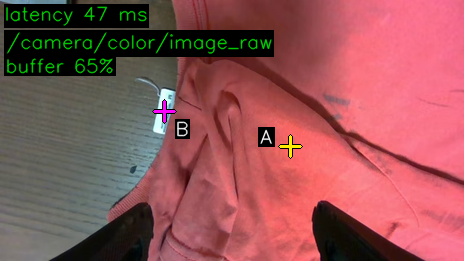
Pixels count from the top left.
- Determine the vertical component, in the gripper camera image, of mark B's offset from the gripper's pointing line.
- 11 mm up
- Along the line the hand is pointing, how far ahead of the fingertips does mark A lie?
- 77 mm
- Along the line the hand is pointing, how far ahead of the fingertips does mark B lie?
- 86 mm
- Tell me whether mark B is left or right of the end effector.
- left
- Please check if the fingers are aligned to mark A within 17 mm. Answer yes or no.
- no
